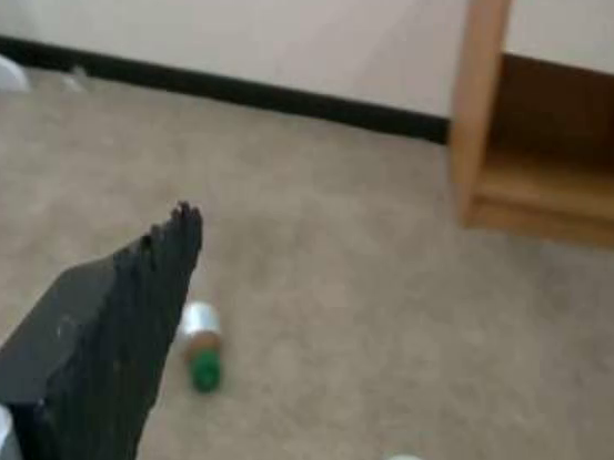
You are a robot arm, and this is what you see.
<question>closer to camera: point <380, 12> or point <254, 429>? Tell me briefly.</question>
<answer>Should be point <254, 429>.</answer>
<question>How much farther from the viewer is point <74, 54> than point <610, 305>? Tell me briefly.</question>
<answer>Looks like 18.6 in.</answer>
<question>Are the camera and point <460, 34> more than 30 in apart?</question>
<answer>yes</answer>
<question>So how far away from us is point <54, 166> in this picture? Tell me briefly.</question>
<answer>Around 42.7 in.</answer>
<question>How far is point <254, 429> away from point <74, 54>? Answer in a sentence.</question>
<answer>That's roughly 38.7 in.</answer>
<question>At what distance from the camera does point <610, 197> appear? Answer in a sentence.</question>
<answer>Point <610, 197> sits about 41.0 in away.</answer>
